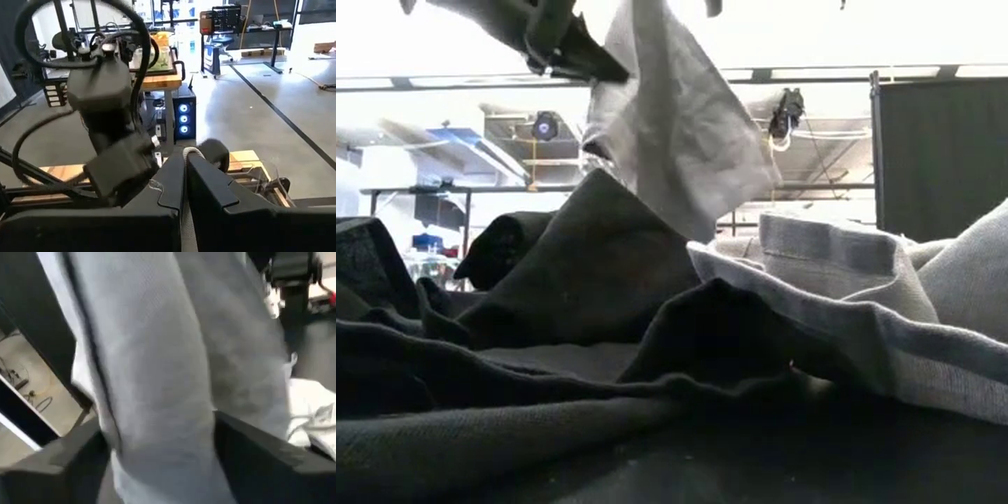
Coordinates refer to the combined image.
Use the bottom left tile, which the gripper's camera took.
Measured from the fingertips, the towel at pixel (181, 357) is 4.1 cm away.
